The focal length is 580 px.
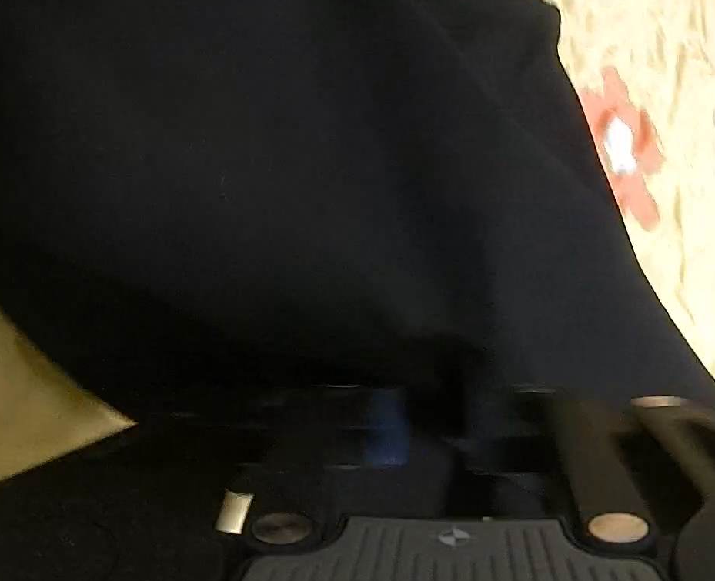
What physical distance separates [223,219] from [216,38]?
0.049 m

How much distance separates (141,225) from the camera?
0.413ft

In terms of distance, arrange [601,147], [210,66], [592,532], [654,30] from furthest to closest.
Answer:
[654,30], [601,147], [210,66], [592,532]

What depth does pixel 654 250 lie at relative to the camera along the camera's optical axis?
0.308 metres

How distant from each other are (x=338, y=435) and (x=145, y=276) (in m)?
0.062

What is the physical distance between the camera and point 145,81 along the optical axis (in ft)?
0.423

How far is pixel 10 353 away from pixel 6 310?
0.011 meters

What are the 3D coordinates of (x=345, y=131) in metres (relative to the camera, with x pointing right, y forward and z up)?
(-0.004, 0.158, 0.044)

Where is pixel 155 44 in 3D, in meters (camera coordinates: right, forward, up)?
(-0.053, 0.131, 0.060)

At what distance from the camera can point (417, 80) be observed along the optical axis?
0.165 metres

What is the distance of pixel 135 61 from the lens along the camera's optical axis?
0.419 ft

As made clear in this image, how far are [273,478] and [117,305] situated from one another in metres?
0.069

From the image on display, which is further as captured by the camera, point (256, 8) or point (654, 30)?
point (654, 30)

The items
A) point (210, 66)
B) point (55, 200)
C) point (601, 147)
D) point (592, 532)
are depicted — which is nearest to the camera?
point (592, 532)

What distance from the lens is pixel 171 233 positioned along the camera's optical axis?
0.130 meters

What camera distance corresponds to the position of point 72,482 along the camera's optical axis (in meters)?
0.075

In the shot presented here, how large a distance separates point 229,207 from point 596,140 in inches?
8.60

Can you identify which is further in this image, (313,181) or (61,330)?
(313,181)

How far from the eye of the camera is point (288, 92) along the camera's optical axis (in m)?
0.150

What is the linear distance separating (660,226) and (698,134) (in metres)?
0.119

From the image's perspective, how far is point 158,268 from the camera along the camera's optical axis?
5.09 inches

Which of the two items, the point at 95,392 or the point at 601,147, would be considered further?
the point at 601,147

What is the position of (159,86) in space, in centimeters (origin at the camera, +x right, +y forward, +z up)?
(-5.0, 13.0, 4.8)
